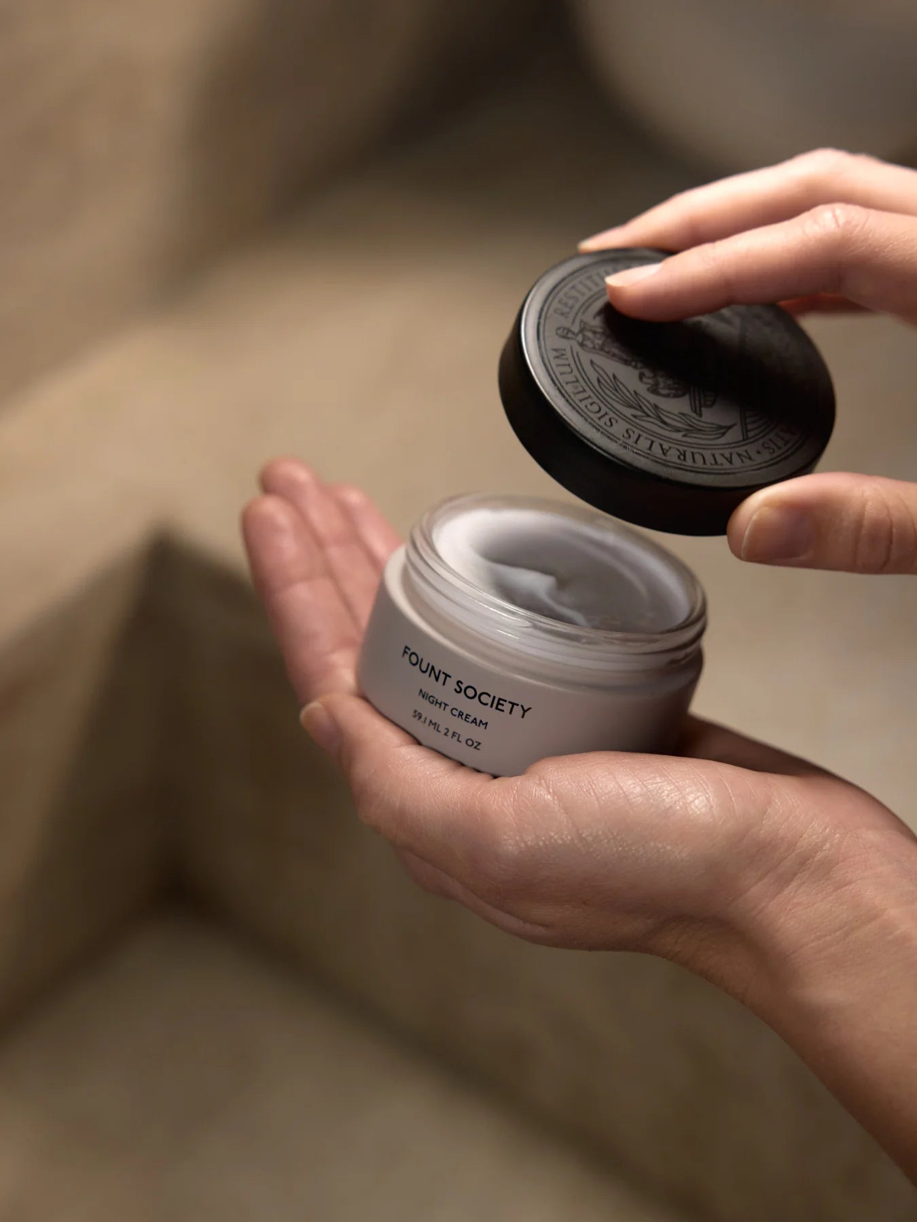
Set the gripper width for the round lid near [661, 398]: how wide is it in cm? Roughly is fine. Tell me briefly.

About 7 centimeters across.

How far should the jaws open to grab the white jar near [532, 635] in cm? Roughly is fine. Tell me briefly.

Approximately 7 centimeters.

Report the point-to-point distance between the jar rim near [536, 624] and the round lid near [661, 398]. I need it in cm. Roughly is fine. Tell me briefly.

It's about 5 centimeters.

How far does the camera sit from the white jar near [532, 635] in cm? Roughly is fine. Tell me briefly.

Estimated at 39 centimeters.

